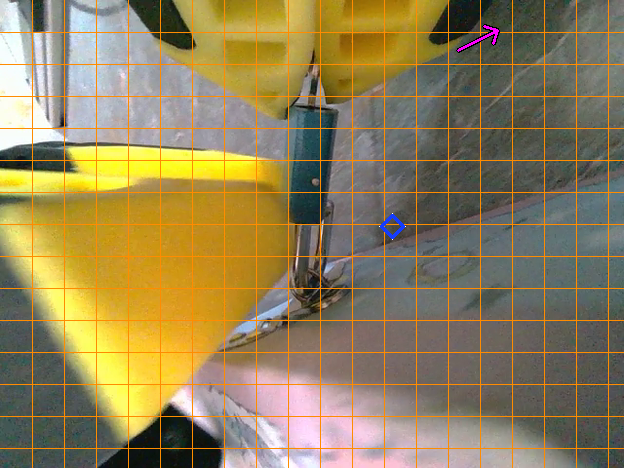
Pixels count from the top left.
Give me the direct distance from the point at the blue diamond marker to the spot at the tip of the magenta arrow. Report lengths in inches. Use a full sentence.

distance from the point at the blue diamond marker to the spot at the tip of the magenta arrow is roughly 2.7 inches

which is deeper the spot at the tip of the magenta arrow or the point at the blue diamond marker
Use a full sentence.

Comparing how far the spot at the tip of the magenta arrow and the point at the blue diamond marker are from the camera, the farther is the point at the blue diamond marker.

